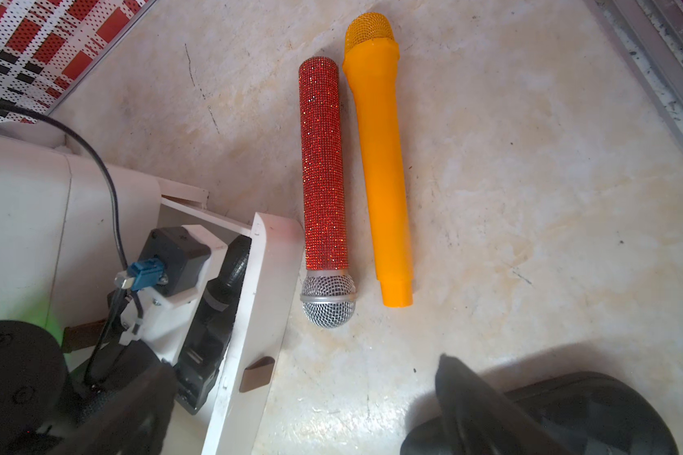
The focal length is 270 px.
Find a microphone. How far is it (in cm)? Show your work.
Position in the image: (328, 296)
Opposite edges: (326, 57), (328, 327)
Apparent size = √((328 - 326)² + (327 - 57)²) = 270 px
True size ≈ 23.2 cm
Depth = focal length × true size / apparent size = 270 × 23.2 / 270 = 23.2 cm
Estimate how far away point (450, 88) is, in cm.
24.3
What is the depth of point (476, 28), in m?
0.238
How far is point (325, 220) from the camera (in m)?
0.248
